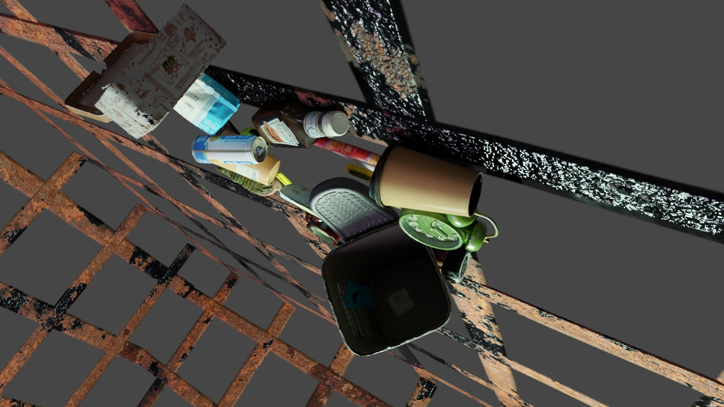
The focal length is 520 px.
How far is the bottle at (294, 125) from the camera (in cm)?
80.1
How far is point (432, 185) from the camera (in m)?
0.650
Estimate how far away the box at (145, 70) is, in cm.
79.1
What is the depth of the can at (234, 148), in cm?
96.6
